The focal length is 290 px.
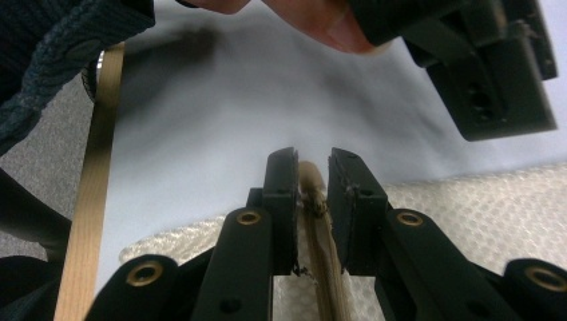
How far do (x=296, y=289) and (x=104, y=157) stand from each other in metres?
0.128

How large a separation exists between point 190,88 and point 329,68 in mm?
76

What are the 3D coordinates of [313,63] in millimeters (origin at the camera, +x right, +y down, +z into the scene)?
(17, -53, 160)

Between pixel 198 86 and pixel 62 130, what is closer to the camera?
pixel 198 86

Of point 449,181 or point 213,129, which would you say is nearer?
point 449,181

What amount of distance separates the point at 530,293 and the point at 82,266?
15.8 cm

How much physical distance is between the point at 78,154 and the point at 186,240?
91.6cm

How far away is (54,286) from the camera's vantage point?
0.672 feet

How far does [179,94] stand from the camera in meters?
0.154

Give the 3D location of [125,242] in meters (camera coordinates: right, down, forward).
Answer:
(-0.064, 0.034, 0.118)

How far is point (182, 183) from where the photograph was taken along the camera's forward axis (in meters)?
0.130

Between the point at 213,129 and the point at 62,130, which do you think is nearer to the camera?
the point at 213,129

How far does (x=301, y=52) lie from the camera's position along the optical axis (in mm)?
164

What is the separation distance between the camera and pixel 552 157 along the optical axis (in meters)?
0.129

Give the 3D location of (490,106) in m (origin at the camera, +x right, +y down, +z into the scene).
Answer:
(0.060, -0.016, 0.084)

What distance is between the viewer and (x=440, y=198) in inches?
4.65

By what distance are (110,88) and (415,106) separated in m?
0.174

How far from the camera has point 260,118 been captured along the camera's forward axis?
145 millimetres

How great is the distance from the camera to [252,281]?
4.9 cm

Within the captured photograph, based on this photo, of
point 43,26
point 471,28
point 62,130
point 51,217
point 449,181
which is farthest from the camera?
point 62,130

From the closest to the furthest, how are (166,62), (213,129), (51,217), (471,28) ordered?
(471,28) → (213,129) → (166,62) → (51,217)

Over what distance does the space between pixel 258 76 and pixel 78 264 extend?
12.5 centimetres

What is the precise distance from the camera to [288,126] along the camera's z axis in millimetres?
142
